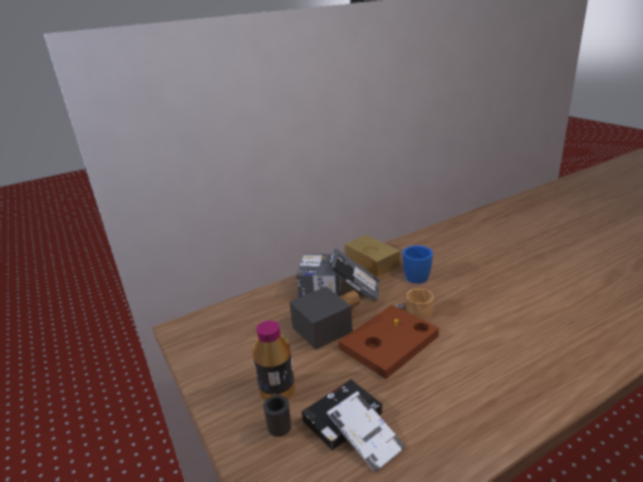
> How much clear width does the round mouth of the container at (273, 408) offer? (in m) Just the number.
0.022
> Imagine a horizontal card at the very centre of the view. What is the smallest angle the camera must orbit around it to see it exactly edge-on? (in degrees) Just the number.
28
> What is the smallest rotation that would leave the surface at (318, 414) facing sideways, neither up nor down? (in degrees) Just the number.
90
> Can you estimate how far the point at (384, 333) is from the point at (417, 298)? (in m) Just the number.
0.114
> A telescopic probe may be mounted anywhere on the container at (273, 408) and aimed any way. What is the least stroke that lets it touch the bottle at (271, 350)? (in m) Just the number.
0.025
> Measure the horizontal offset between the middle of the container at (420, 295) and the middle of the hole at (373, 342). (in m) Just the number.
0.127
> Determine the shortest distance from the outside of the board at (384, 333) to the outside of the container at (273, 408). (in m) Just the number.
0.140
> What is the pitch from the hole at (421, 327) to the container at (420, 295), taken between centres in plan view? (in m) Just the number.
0.065
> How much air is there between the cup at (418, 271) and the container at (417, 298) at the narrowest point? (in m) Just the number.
0.056
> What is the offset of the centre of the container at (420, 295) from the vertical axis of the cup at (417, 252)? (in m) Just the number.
0.104
